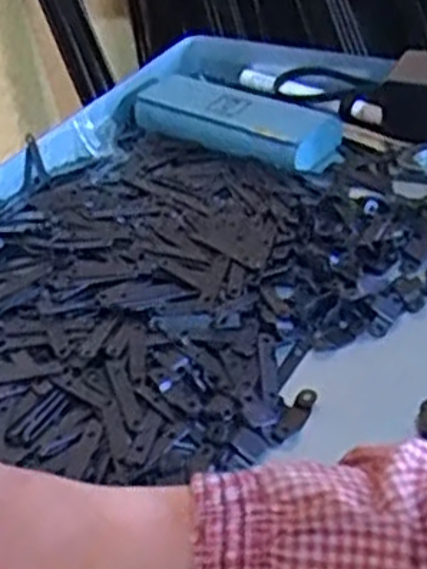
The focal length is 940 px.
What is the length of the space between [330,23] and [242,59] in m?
0.88

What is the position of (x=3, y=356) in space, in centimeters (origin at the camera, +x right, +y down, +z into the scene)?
(-11.4, 3.9, 51.5)

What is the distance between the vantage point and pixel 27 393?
0.48m

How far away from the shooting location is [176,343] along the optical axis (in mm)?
513

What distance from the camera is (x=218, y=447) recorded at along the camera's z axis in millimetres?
457

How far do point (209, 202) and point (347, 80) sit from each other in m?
0.17

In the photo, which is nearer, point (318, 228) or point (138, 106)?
point (318, 228)

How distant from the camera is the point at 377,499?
0.33 m

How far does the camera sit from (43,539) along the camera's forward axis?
1.022ft

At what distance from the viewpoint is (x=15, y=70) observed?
62.59 inches

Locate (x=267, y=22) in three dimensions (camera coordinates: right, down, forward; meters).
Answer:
(0.094, -0.457, 1.618)

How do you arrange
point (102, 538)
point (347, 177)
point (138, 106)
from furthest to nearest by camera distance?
point (138, 106) > point (347, 177) > point (102, 538)

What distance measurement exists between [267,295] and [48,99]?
1.23 meters

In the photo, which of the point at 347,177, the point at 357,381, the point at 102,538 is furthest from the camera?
the point at 347,177

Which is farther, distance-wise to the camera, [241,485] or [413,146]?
[413,146]

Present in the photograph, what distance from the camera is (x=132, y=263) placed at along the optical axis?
567 millimetres

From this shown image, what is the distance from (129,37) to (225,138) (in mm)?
1172

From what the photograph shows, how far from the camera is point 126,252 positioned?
1.882ft

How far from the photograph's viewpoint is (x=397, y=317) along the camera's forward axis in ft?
1.73

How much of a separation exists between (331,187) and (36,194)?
20.4 cm

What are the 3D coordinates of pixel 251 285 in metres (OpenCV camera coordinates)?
(0.022, 0.001, 0.543)

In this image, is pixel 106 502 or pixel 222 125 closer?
pixel 106 502

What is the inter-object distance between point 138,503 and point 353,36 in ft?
4.61
